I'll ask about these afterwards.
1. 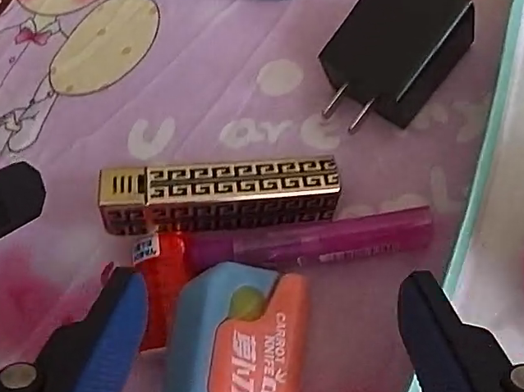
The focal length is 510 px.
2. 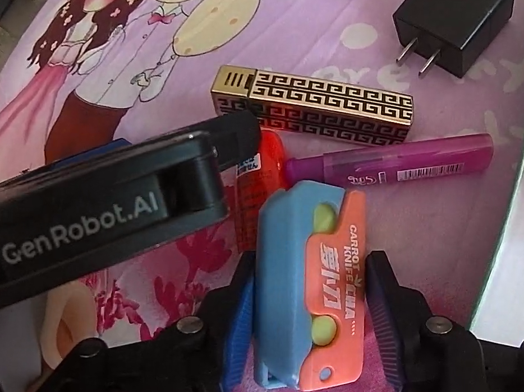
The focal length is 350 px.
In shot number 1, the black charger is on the right.
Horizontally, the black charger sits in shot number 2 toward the right.
